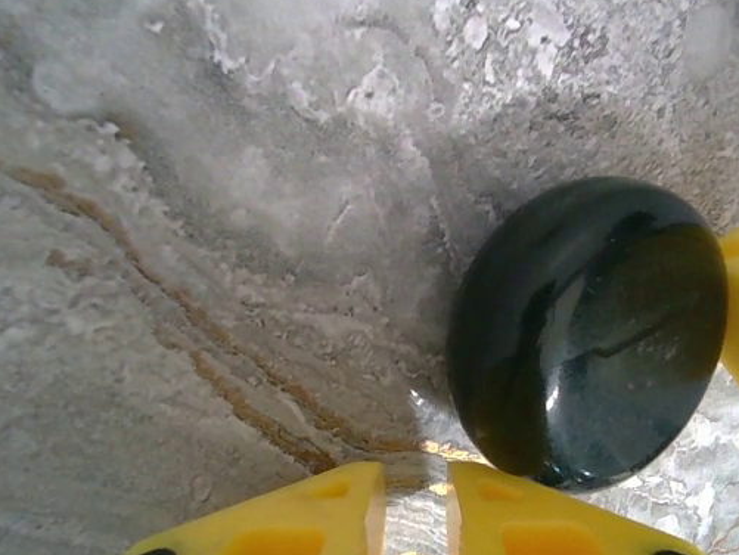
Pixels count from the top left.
> what depth is the point at [220, 430] at
(Unit: centimeters) Digits only.
8.0
> what depth is the case seen at [587, 334] at
(Unit: centimeters) Digits only.
7.4
> what depth is the point at [484, 372] at
(Unit: centimeters) Digits only.
7.8
> what depth is the point at [536, 229] at
(Unit: centimeters) Digits only.
7.7
> what depth is the point at [369, 458] at
(Unit: centimeters) Digits only.
9.1
> what depth is the point at [109, 133] at
(Unit: centimeters) Digits only.
6.5
